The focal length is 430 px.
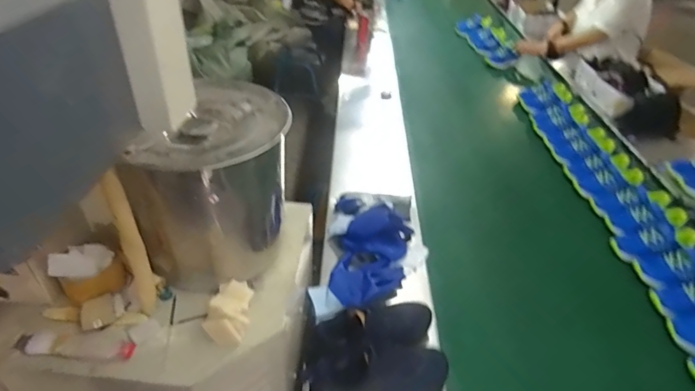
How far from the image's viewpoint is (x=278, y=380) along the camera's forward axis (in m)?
0.730

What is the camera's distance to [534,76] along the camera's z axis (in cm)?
214.6

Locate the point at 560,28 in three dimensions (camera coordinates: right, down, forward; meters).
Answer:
(1.060, -0.831, 2.162)

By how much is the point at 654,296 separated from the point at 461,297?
45.0 centimetres

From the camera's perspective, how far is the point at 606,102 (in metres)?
1.695

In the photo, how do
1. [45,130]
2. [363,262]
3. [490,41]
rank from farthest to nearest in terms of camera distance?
[490,41]
[363,262]
[45,130]

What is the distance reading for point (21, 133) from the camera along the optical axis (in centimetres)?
27.8

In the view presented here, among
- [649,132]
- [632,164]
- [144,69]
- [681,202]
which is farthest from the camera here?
[649,132]

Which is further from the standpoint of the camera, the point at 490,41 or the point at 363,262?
the point at 490,41

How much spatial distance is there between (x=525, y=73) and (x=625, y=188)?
3.598 ft

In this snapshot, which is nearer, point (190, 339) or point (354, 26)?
point (190, 339)

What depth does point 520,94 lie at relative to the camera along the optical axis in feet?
5.900

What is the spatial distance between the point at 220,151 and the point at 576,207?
1054 mm

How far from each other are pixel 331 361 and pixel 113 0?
1.927 ft

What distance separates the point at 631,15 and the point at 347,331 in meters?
2.060

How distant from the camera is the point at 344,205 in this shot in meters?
1.139

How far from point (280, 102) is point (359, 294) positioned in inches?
17.31

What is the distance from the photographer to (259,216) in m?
0.671

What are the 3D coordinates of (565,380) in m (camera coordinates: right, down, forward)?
(0.490, 0.416, 0.977)

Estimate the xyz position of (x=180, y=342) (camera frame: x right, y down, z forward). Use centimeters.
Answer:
(-23.8, 20.9, 62.0)

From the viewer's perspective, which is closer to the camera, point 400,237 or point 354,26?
point 400,237

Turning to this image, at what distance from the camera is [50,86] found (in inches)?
11.25

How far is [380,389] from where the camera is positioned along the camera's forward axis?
697 mm
